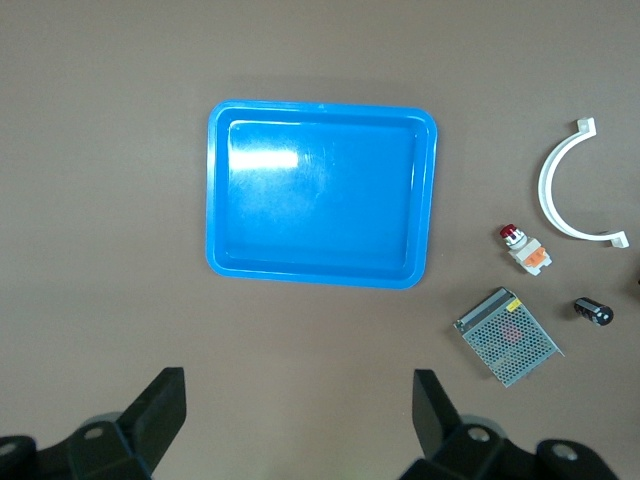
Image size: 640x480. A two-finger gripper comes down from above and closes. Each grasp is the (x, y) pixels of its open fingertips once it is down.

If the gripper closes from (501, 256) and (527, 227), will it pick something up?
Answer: Yes

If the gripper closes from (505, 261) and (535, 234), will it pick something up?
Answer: Yes

